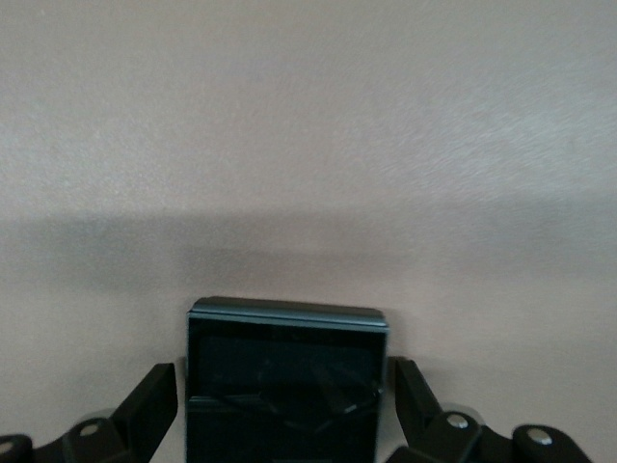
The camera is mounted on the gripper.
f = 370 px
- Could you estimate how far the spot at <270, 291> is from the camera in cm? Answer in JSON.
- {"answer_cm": 14.6}
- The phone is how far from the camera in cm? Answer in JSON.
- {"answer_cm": 13.2}
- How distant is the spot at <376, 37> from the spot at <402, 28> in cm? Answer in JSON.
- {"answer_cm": 1.0}
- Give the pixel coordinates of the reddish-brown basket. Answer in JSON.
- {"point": null}
